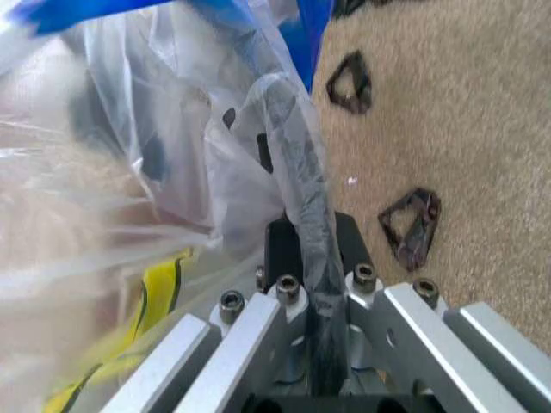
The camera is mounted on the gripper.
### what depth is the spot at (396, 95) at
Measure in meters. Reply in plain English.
In camera coordinates, the spot at (396, 95) has a depth of 0.337 meters.

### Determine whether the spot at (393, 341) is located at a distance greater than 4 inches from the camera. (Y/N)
N

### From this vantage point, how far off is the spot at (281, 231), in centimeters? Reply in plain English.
The range from the camera to the spot at (281, 231) is 11.0 centimeters.

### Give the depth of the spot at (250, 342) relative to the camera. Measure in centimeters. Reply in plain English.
Along the camera's viewing axis, the spot at (250, 342) is 6.8 centimeters out.

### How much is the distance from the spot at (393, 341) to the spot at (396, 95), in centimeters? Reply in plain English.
The straight-line distance between the spot at (393, 341) and the spot at (396, 95) is 31.4 centimeters.

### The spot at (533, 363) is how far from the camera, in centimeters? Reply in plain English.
The distance from the camera to the spot at (533, 363) is 6.1 centimeters.

